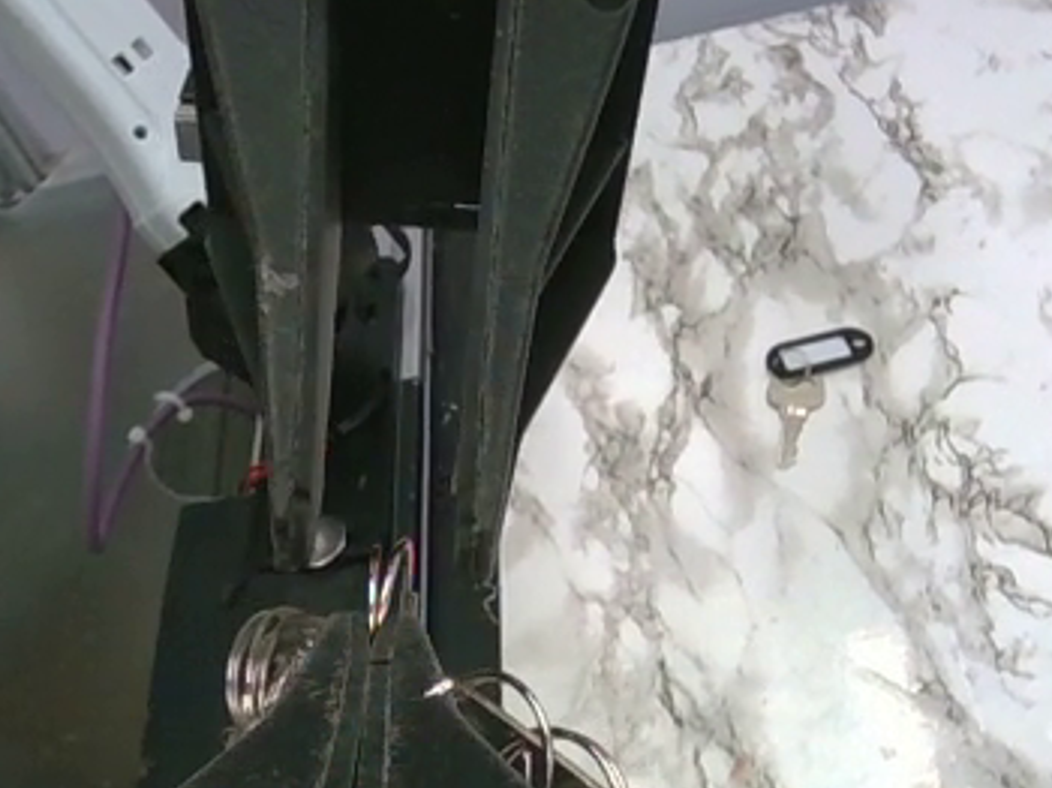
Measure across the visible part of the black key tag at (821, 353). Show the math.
Real span ~ 4.8 cm
Edges: (767, 367), (869, 341)
Apparent span = sqrt((869 - 767)**2 + (367 - 341)**2) = 105 px
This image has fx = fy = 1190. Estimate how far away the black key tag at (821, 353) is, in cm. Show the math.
Distance from the camera = focal length * real span / apparent span = 1190 * 4.8 / 105 = 54.4 cm
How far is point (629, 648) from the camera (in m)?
0.49
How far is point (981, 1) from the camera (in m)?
0.66
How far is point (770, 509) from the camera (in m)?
0.51
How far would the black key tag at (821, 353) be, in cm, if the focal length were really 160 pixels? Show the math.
Distance from the camera = focal length * real span / apparent span = 160 * 4.8 / 105 = 7.3 cm
